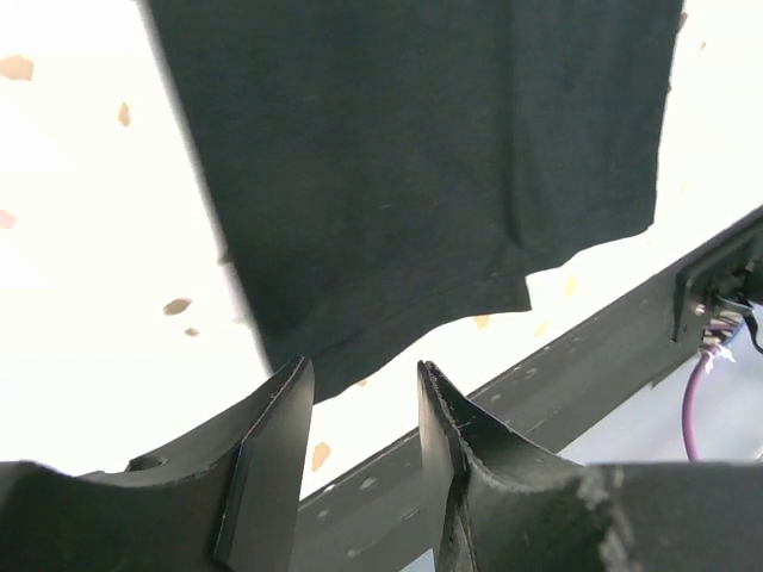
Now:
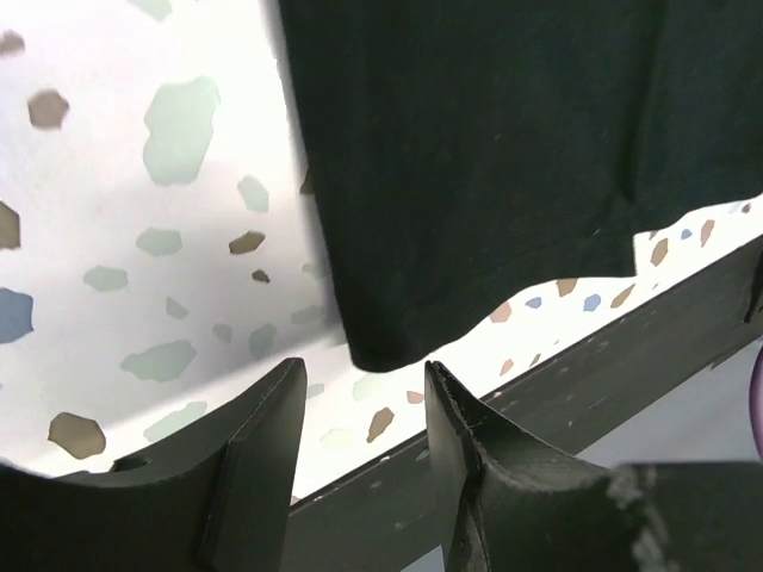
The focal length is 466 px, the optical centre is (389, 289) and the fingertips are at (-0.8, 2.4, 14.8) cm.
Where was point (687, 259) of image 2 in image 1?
[597, 289]
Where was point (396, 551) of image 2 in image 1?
out of view
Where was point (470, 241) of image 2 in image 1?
[374, 291]
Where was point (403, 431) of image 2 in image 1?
[344, 463]
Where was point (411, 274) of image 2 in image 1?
[325, 321]
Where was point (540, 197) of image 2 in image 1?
[434, 250]
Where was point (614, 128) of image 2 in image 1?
[492, 189]
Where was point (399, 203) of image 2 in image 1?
[306, 264]
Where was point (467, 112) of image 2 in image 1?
[355, 189]
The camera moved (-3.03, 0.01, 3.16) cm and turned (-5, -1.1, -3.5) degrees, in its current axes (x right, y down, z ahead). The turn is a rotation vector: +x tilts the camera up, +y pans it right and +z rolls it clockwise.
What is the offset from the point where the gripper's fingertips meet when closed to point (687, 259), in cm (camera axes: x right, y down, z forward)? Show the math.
In image 1: (597, 289)
Lens distortion: small
Corrected for the turn = (597, 289) rotated by (5, 1.1, 3.5) degrees = (609, 261)
Disparity in x = 609 - 687 = -78 px
Pixels from centre = 609 - 389 = 220 px
Depth = (focal length × move right - pixels from centre × move ahead) / disparity = (466 × (-3.03) - 220 × 3.16) / (-78) = (-1411.98 - 695.2) / (-78) = -2107.18 / (-78) = 27.0 cm
Right of the camera ≈ 17.5 cm
Down from the camera ≈ -1.8 cm
From the fingertips = (right, down, depth) - fingertips = (17.5, -1.8, 27.0) - (-0.8, 2.4, 14.8) = (18.3, -4.2, 12.2) cm
Between the fingers? no
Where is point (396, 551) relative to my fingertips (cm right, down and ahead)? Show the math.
In image 1: out of view, so can't triangulate
Depth by eye ≈ 26.6 cm
Right of the camera = (x - centre x) × depth / focal length = (396 - 389) × 26.6 / 466 = 0.4 cm
Down from the camera = (y - centre y) × depth / focal length = (551 - 289) × 26.6 / 466 = 15.0 cm
From the fingertips = (right, down, depth) - fingertips = (0.4, 15.0, 26.6) - (-0.8, 2.4, 14.8) = (1.2, 12.6, 11.8) cm
Between the fingers? no
